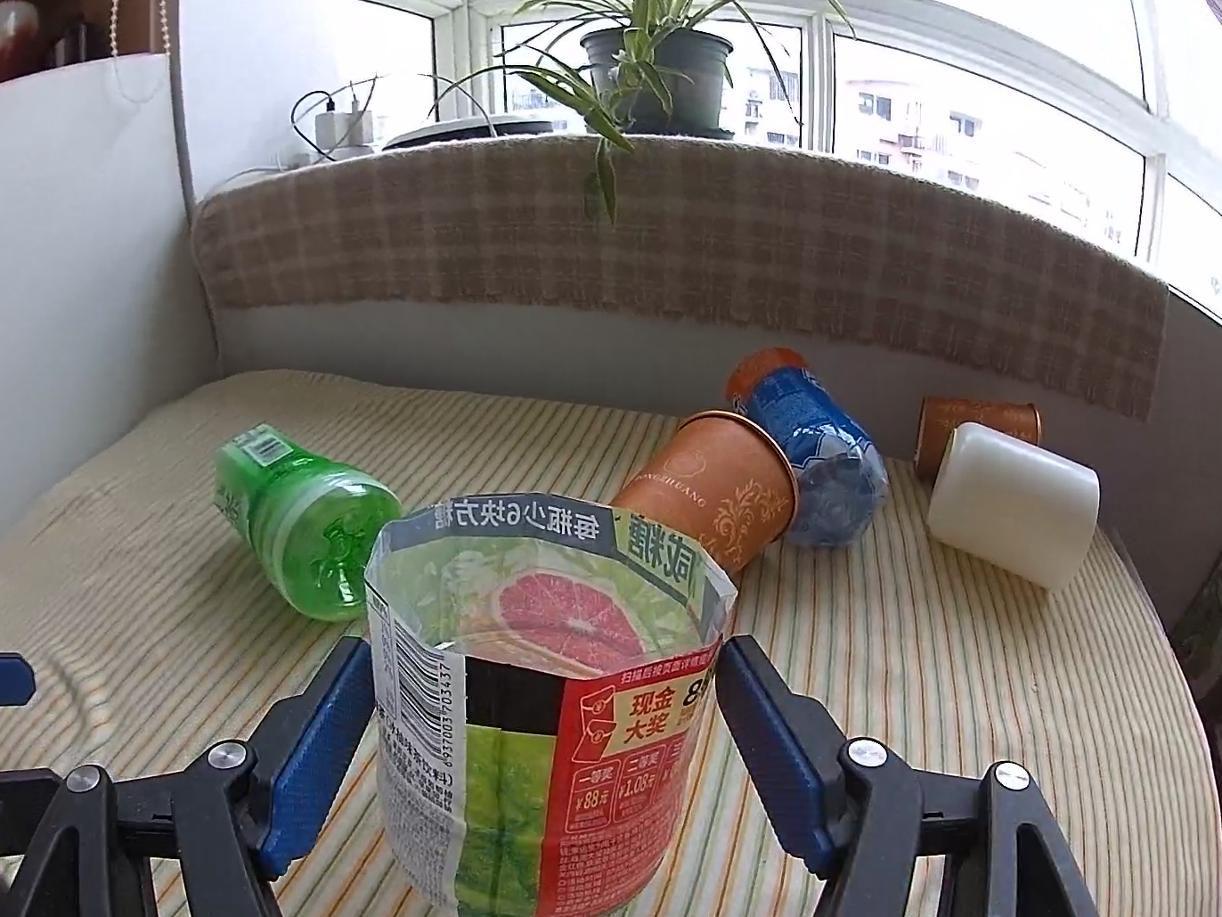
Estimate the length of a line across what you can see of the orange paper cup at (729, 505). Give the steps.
Physical span ≈ 6.1 cm
Opposite edges: (664, 445), (769, 542)
Apparent span = √((769 - 664)² + (542 - 445)²) = 143 px
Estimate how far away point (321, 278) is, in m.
0.450
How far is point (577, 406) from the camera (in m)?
0.389
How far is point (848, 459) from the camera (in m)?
0.224
